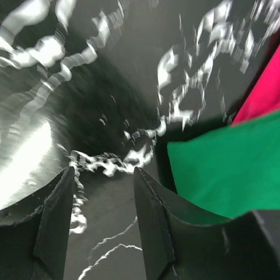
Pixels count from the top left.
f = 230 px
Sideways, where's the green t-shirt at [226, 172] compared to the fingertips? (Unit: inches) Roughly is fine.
Right 3 in.
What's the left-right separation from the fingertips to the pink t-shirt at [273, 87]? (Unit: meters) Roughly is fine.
Right 0.13 m.
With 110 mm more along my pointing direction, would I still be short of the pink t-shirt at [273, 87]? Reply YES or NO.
NO.
